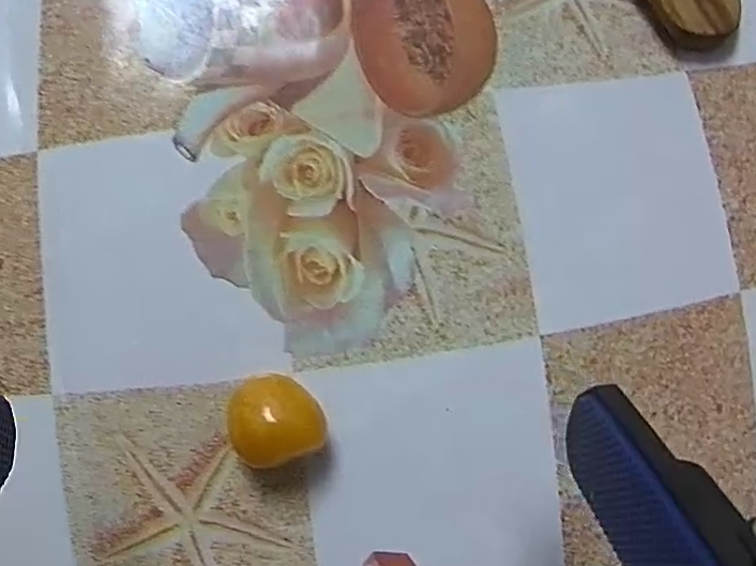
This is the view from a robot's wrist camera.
In the real world, how wide is the yellow fruit seen at column 277, row 423 (meters)? Reply in plain English.
The breadth of the yellow fruit seen at column 277, row 423 is about 0.021 m.

Tell me the distance from the viewpoint to the yellow fruit seen at column 277, row 423. I need it in meters. Reply in plain English.
Along the camera's viewing axis, the yellow fruit seen at column 277, row 423 is 0.140 m out.

